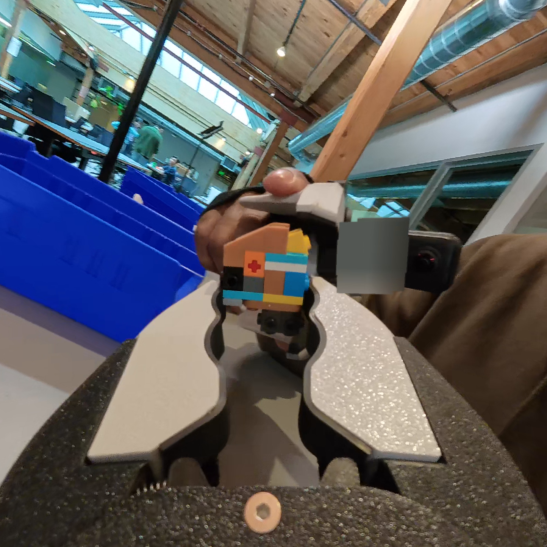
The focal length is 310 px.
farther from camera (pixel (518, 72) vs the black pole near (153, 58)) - pixel (518, 72)
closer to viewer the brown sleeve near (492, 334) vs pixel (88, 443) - pixel (88, 443)
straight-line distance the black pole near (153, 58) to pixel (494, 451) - 69.2in
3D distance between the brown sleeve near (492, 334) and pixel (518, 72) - 148.8in
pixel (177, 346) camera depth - 3.4in
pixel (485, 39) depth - 81.7in
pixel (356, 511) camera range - 1.8in
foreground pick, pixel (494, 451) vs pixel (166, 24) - pixel (494, 451)
